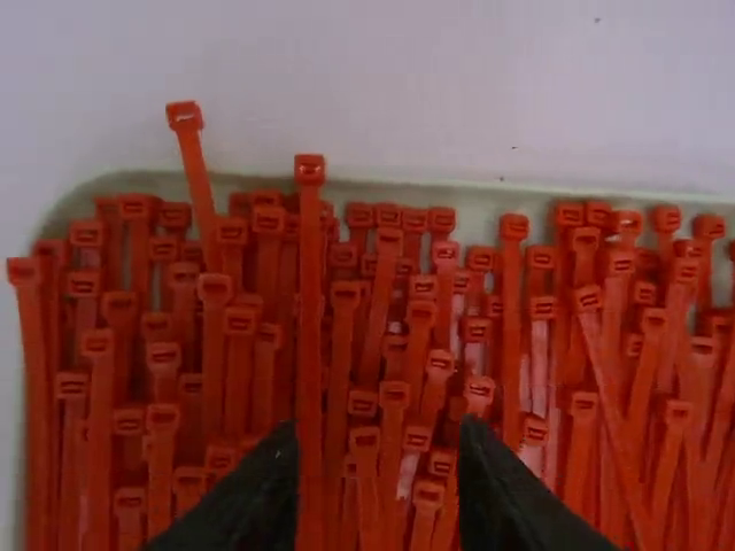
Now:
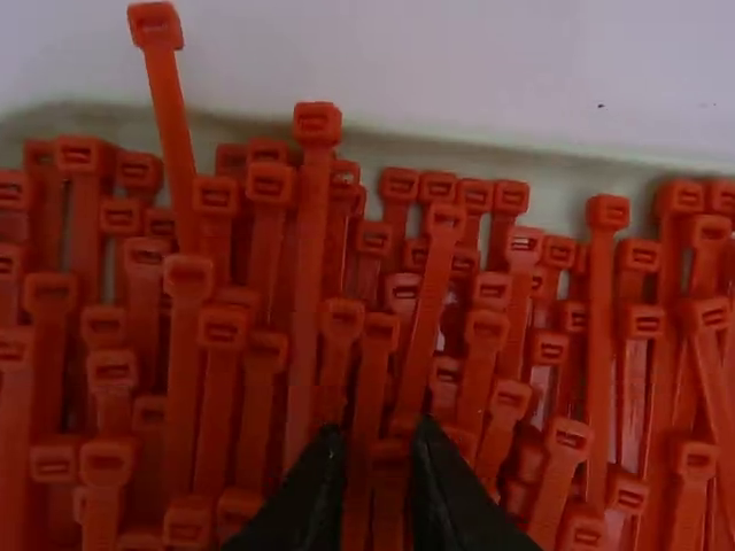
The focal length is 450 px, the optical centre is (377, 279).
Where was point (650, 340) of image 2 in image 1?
[550, 320]
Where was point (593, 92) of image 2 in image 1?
[509, 136]
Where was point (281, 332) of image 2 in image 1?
[280, 322]
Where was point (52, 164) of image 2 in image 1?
[115, 215]
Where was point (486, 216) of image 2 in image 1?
[427, 234]
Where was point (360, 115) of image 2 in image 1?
[330, 166]
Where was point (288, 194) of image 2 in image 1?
[282, 227]
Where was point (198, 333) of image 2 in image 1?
[223, 326]
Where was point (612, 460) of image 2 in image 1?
[526, 408]
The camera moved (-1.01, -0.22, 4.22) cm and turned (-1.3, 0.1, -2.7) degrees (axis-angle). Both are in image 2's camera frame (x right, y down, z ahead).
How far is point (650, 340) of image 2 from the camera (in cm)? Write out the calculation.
In image 1: (550, 320)
Lens distortion: small
Corrected for the turn = (550, 320) rotated by (1.3, -0.1, 2.7) degrees = (547, 318)
Shift in x = 547 − 650 = -103 px
Pixels from centre = 547 − 377 = 170 px
Depth = (focal length × move right − pixels from centre × move ahead) / shift = (450 × (-1.01) − 170 × 4.22) / (-103) = (-454.5 − 717.4) / (-103) = -1171.9 / (-103) = 11.4 cm
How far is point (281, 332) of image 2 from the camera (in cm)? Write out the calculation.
In image 1: (280, 322)
Lens distortion: small
Corrected for the turn = (280, 322) rotated by (1.3, -0.1, 2.7) degrees = (278, 307)
Shift in y = 307 − 332 = -25 px
Pixels from centre = 307 − 279 = 28 px
Depth = (focal length × move down − pixels from centre × move ahead) / shift = (450 × (-0.22) − 28 × 4.22) / (-25) = (-99 − 118.16) / (-25) = -217.16 / (-25) = 8.7 cm
